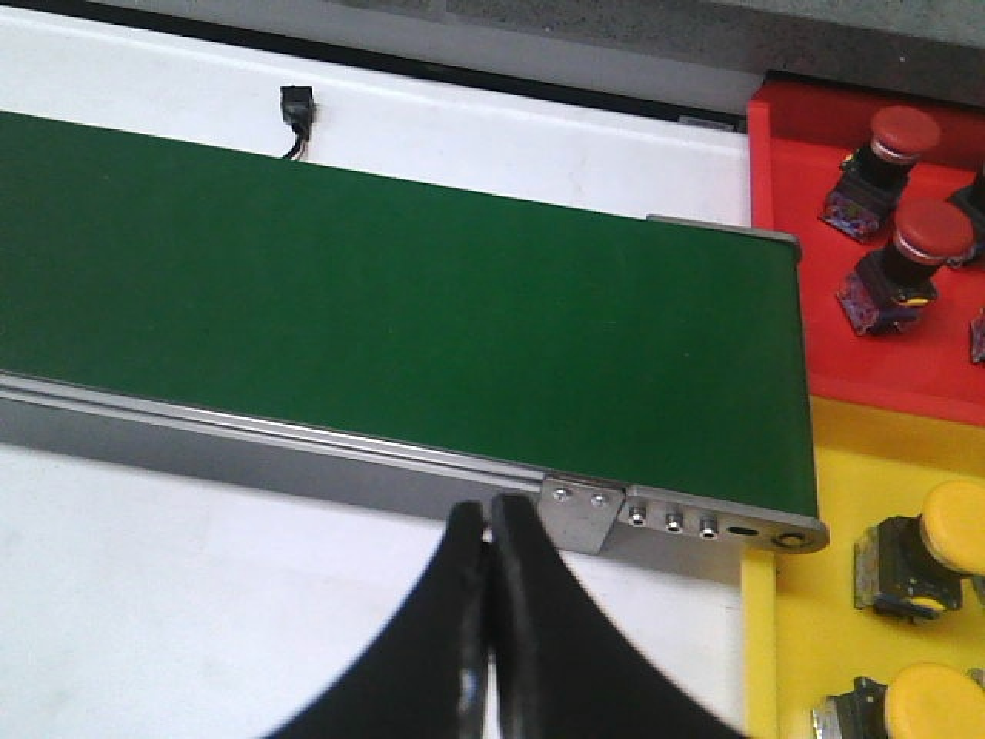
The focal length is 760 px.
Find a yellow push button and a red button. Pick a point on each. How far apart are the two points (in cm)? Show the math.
Yellow push button: pixel (951, 519), depth ~ 28.9 cm
Red button: pixel (904, 130), depth ~ 42.2 cm
Offset in the image plane ~ 19.3 cm
Depth offset = 42.2 - 28.9 = 13.3 cm
Total distance = sqrt(offset in the image plane**2 + depth offset**2) = sqrt(19.3**2 + 13.3**2) = 23.4 cm
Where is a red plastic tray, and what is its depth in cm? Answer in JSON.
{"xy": [805, 127], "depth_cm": 51.6}
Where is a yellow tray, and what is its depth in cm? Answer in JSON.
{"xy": [811, 642], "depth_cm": 33.4}
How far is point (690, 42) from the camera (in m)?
0.476
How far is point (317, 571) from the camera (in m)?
0.341
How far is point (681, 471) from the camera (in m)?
0.303
